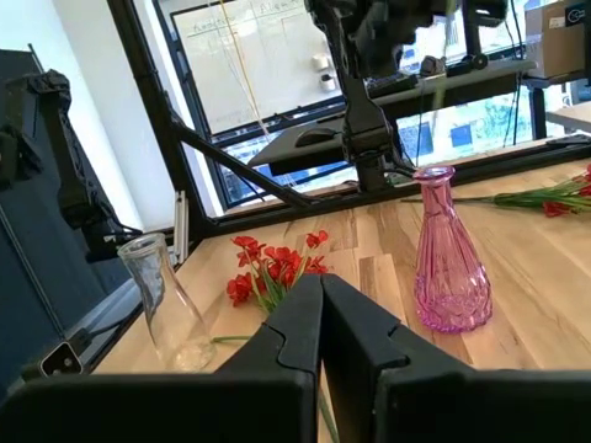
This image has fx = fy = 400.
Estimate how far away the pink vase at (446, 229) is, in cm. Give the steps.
Real span ≈ 15.1 cm
Opposite edges: (441, 166), (456, 332)
Apparent span = √((456 − 441)² + (332 − 166)²) = 167 px
Depth = focal length × real span / apparent span = 400 × 15.1 / 167 = 36.2 cm
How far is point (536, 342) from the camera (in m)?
0.324
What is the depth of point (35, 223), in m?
2.300
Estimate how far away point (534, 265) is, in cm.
42.6
